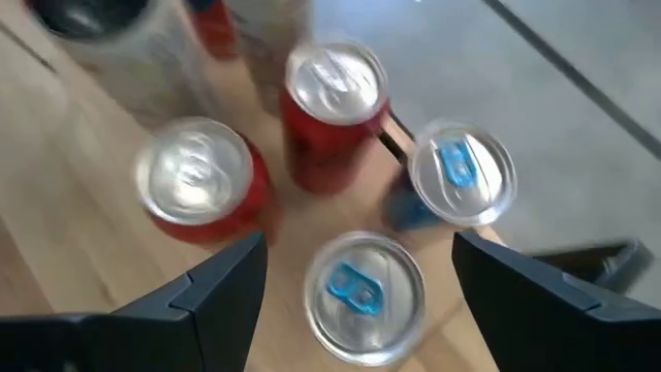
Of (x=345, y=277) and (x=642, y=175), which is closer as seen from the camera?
(x=345, y=277)

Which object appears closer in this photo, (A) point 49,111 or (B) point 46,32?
(B) point 46,32

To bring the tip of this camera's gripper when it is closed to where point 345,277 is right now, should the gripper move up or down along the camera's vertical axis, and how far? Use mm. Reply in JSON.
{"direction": "down", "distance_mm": 21}

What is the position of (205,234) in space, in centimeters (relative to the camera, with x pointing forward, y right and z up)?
(16.4, -6.4, -2.3)

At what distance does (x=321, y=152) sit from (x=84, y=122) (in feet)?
0.977

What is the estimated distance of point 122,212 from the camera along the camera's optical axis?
320 millimetres

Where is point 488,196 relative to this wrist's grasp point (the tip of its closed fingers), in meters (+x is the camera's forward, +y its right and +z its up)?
(0.045, 0.059, 0.014)

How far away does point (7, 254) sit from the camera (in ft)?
0.988

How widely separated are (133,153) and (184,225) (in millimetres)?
179

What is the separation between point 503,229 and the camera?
1.236m

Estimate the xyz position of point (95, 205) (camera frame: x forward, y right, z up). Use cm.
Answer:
(32.0, -23.1, -1.7)

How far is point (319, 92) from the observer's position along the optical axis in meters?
0.179

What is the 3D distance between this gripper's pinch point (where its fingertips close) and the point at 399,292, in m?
0.051

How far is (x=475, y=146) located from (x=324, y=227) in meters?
0.155

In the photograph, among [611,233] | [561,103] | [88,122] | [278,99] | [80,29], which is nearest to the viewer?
[80,29]

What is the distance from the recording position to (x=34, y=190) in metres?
0.320

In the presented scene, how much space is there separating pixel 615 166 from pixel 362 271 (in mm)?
1646

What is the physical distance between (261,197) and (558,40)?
184.2 centimetres

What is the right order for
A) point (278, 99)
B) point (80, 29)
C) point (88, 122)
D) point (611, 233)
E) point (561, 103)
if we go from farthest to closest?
point (561, 103), point (611, 233), point (88, 122), point (278, 99), point (80, 29)

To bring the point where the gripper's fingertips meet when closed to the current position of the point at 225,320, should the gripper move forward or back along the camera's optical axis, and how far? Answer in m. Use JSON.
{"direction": "back", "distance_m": 0.037}

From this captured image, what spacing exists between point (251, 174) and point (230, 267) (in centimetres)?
9.4

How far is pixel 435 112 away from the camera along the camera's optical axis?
1364mm

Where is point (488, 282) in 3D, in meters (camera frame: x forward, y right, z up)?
(0.086, 0.039, -0.025)

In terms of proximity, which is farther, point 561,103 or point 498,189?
point 561,103

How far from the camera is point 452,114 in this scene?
1366 mm

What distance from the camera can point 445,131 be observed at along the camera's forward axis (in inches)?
6.45

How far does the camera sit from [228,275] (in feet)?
0.239
